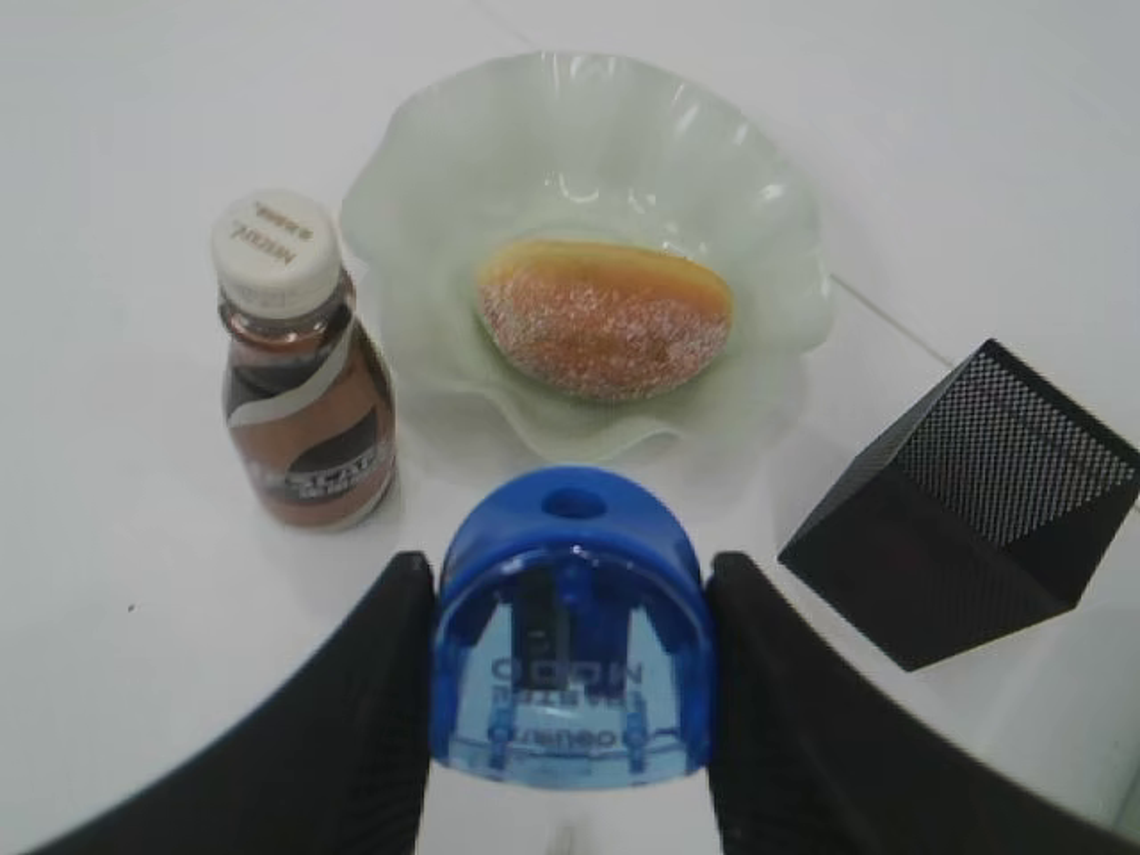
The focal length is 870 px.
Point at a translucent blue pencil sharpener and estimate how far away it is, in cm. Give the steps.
Position in the image: (576, 668)
Endpoints: (571, 788), (579, 470)
Size in the image = sqrt((579 - 571)^2 + (788 - 470)^2) = 318 px
Real size ≈ 3.9 cm
Depth = focal length * real size / size in the image = 870 * 3.9 / 318 = 10.7 cm
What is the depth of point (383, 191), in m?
0.390
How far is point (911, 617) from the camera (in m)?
0.345
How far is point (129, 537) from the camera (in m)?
0.356
